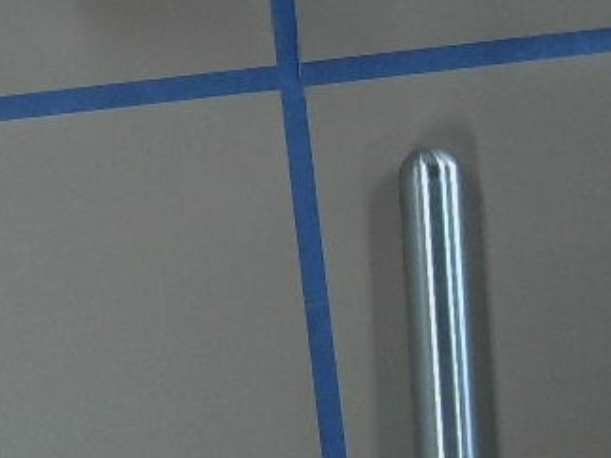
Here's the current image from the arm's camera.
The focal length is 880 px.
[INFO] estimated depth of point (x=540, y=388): 36.7 centimeters.
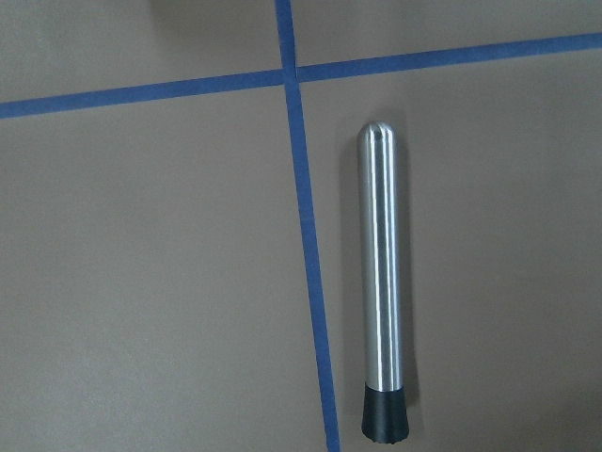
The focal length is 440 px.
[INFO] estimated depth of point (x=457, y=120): 28.6 centimeters.
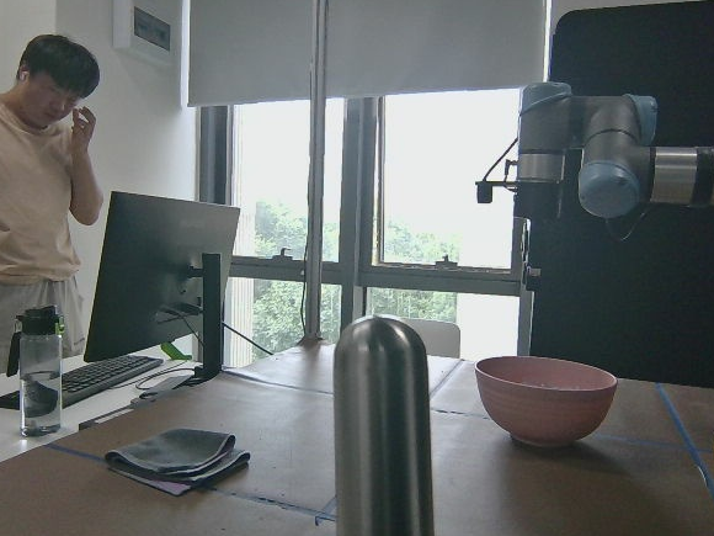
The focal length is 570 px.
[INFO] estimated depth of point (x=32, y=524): 54.8 centimeters.
